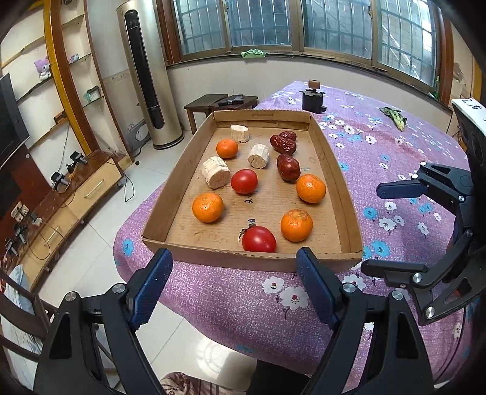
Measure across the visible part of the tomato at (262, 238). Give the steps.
Physical span: about 3.0 cm
Edges: (242, 237), (275, 239)
Apparent span = sqrt((275 - 242)^2 + (239 - 237)^2) = 33 px
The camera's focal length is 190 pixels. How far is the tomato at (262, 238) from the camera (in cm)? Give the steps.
Distance from the camera = focal length * physical span / apparent span = 190 * 3.0 / 33 = 17.3 cm
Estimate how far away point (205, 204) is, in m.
0.194
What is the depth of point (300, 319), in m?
0.130
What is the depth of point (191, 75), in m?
1.564
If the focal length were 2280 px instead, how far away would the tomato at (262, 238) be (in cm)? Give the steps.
Distance from the camera = focal length * physical span / apparent span = 2280 * 3.0 / 33 = 207.3 cm
